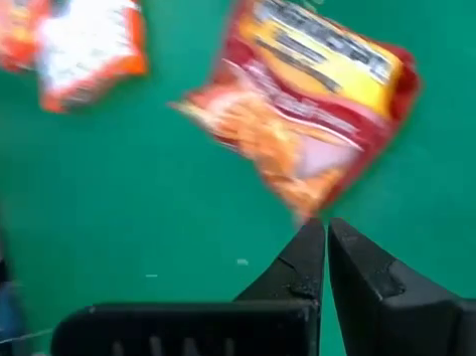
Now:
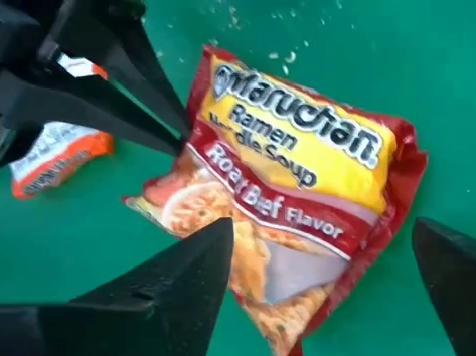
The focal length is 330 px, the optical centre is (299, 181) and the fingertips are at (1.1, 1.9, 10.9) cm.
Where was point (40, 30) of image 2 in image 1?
out of view
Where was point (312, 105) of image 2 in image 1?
[337, 32]
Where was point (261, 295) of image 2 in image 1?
[291, 172]
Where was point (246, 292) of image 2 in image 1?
[276, 172]
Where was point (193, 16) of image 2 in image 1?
out of view
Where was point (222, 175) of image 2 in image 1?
[261, 86]
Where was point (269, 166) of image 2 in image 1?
[303, 78]
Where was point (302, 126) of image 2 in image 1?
[330, 48]
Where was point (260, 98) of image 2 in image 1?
[296, 24]
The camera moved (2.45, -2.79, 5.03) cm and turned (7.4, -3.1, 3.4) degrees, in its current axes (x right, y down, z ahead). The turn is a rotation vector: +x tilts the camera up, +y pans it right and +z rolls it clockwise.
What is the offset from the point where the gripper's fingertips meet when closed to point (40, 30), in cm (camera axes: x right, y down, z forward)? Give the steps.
Same point in image 1: out of view, so can't triangulate
Depth by eye ≈ 14.7 cm
Right of the camera ≈ -11.7 cm
Down from the camera ≈ -6.8 cm
Offset = (right, down, depth) − fingertips = (-11.7, -6.8, 14.7) − (1.1, 1.9, 10.9) = (-12.8, -8.7, 3.8) cm
Between the fingers? no
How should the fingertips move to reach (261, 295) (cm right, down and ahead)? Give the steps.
Same point in image 1: (291, 172)
Lens distortion: small
Without the rotation = (291, 172) rotated by (-7.4, 3.1, -3.4) degrees = (310, 215)
Parallax in y = 215 − 295 = -80 px
Pixels from centre = 215 − 181 = 34 px
Depth = (focal length × move down − pixels from centre × move ahead) / parallax = (330 × (-2.79) − 34 × 5.03) / (-80) = (-920.7 − 171.02) / (-80) = -1091.72 / (-80) = 13.6 cm
Right of the camera = (x − centre x) × depth / focal length = (261 − 299) × 13.6 / 330 = -1.6 cm
Down from the camera = (y − centre y) × depth / focal length = (295 − 181) × 13.6 / 330 = 4.7 cm
Offset = (right, down, depth) − fingertips = (-1.6, 4.7, 13.6) − (1.1, 1.9, 10.9) = (-2.7, 2.8, 2.7) cm
Between the fingers? no
